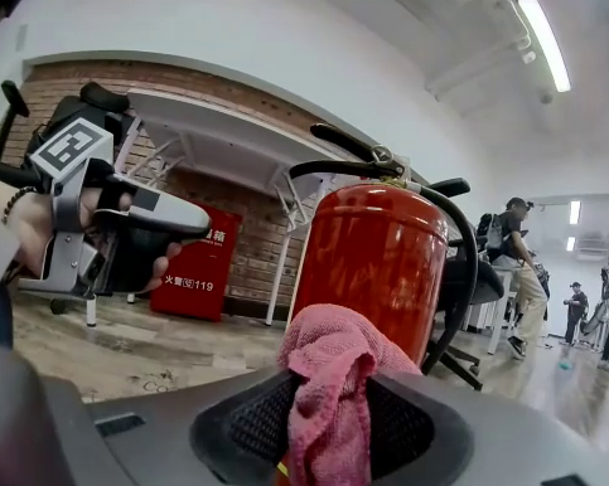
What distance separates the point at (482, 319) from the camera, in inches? I'd estimate 75.6 in.
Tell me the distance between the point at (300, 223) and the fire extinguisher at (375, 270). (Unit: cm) Best guess: 106.5 cm.
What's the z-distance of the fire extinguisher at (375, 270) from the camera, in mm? I'd estimate 118 mm.
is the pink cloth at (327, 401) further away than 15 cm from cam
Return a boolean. false
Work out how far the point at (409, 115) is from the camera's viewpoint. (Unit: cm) Close to 156.9 cm.
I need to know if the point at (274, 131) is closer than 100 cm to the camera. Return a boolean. true
